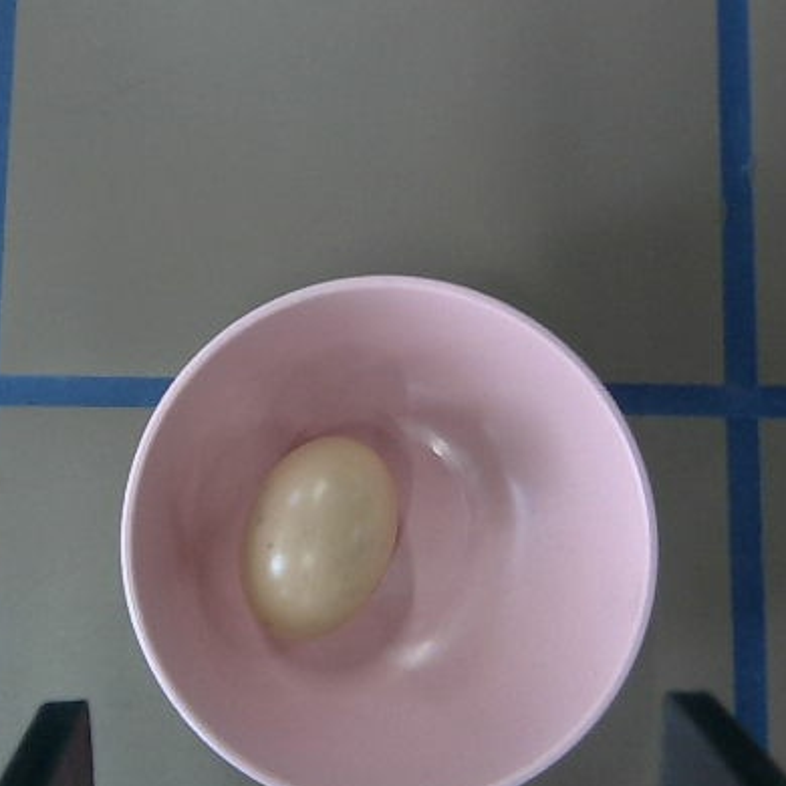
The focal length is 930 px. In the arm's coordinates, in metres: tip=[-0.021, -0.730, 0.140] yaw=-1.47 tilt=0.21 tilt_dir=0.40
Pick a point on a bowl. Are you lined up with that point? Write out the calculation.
Bowl: pixel (494, 643)
Going straight down, the gripper lands at: (363, 614)
Error right in the image ≈ 0.038 m
Error up in the image ≈ -0.007 m
Image right, in the arm's axes = (cos(yaw), sin(yaw)) = (cos(-1.47), sin(-1.47)) = (0.101, -0.995)
Image up, in the arm's axes = (-sin(yaw), cos(yaw)) = (0.995, 0.101)
Move = error right · image right + error up · image up = 0.038 · (0.101, -0.995) + (-0.007) · (0.995, 0.101) = (-0.003, -0.039) m
New position = tip + move = (-0.021, -0.730) + (-0.003, -0.039) = (-0.024, -0.769) m
Length of the move = √((-0.003)² + (-0.039)²) = 0.039 m
Lined up (within 0.02 m)? 0.039 ≥ 0.02, so no
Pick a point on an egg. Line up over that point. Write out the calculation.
Egg: pixel (323, 516)
Going straight down, the gripper lands at: (363, 614)
Error right in the image ≈ -0.011 m
Error up in the image ≈ 0.029 m
Image right, in the arm's axes = (cos(yaw), sin(yaw)) = (cos(-1.47), sin(-1.47)) = (0.101, -0.995)
Image up, in the arm's axes = (-sin(yaw), cos(yaw)) = (0.995, 0.101)
Move = error right · image right + error up · image up = -0.011 · (0.101, -0.995) + 0.029 · (0.995, 0.101) = (0.028, 0.014) m
New position = tip + move = (-0.021, -0.730) + (0.028, 0.014) = (0.007, -0.716) m
Length of the move = √(0.028² + 0.014²) = 0.031 m
Lined up before the move (within 0.02 m)? 0.031 ≥ 0.02, so no
